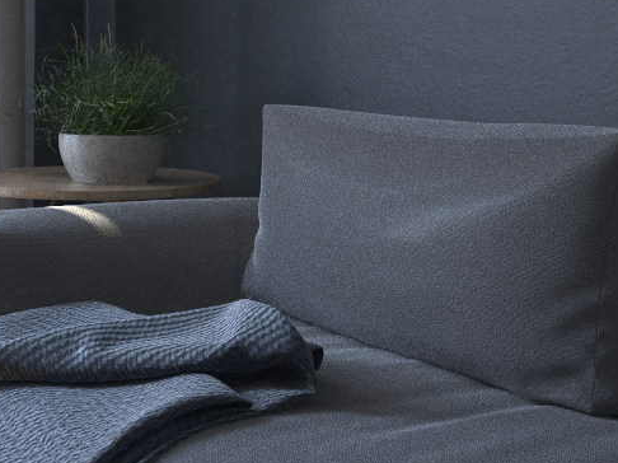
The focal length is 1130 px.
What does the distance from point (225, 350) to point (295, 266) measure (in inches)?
16.6

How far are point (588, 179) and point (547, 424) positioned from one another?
0.32 metres

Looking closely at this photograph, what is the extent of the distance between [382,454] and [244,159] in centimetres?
151

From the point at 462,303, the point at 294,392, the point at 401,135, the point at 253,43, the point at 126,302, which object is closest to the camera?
the point at 294,392

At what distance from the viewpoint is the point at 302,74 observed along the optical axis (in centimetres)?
255

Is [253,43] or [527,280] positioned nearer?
[527,280]

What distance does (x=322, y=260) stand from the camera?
1863 millimetres

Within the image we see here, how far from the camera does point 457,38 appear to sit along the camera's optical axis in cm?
215

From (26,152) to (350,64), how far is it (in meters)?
1.18

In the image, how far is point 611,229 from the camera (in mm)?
1519

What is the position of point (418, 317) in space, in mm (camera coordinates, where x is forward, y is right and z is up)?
(1689, 162, -126)

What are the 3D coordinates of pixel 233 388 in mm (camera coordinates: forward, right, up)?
(1551, -104, -214)

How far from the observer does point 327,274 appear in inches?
72.9

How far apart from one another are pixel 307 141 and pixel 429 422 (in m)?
0.66

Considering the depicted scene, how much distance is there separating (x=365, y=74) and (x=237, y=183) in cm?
56

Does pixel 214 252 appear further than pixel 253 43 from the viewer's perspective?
No

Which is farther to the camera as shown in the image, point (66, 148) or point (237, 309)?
point (66, 148)

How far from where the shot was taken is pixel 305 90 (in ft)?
8.34

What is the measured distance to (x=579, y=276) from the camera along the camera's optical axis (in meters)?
1.53

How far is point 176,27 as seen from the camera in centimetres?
298

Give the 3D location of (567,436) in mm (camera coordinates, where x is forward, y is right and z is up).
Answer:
(1423, 317, -251)

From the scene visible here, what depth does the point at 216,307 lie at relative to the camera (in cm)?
173

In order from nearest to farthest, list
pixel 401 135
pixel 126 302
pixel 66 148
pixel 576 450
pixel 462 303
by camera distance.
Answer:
pixel 576 450, pixel 462 303, pixel 401 135, pixel 126 302, pixel 66 148
